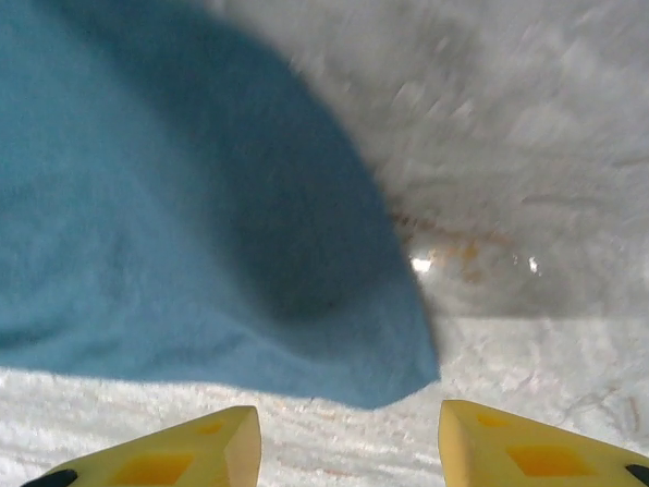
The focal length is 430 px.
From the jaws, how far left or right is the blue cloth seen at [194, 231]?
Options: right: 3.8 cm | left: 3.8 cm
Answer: left: 3.8 cm
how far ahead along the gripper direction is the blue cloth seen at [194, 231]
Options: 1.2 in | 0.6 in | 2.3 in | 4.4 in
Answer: 1.2 in
